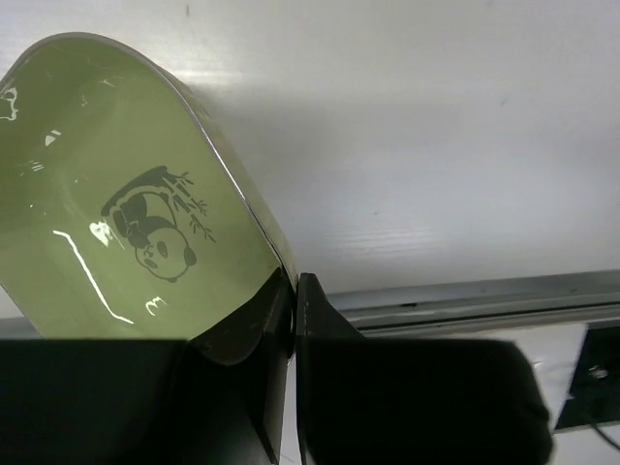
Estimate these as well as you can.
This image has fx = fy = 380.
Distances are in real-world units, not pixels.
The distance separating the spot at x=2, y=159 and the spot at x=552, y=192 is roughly 35.0 cm.
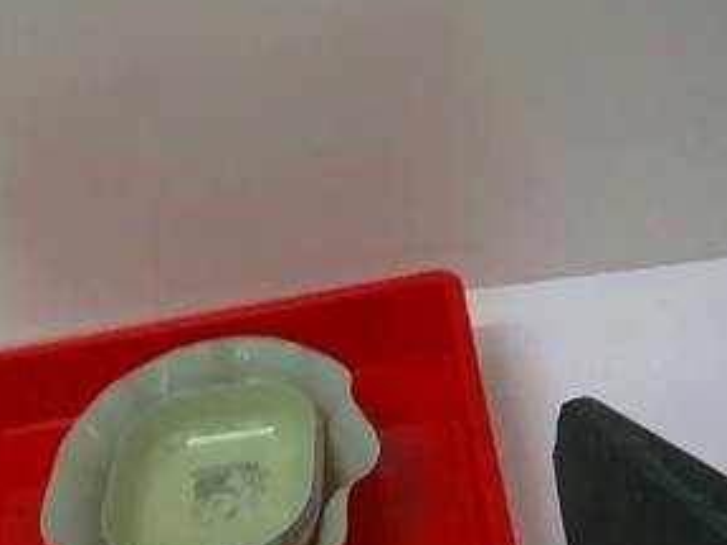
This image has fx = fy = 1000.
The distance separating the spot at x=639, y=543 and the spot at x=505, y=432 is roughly 60.2 cm.
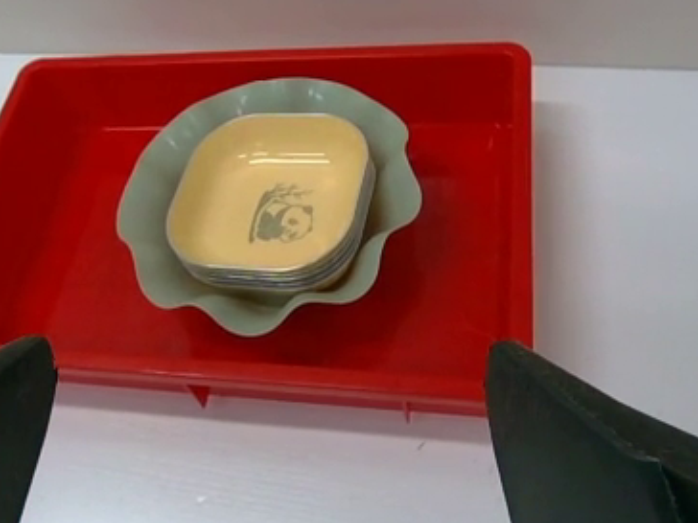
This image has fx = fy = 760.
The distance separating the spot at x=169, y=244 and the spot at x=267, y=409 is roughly 13.7 cm.
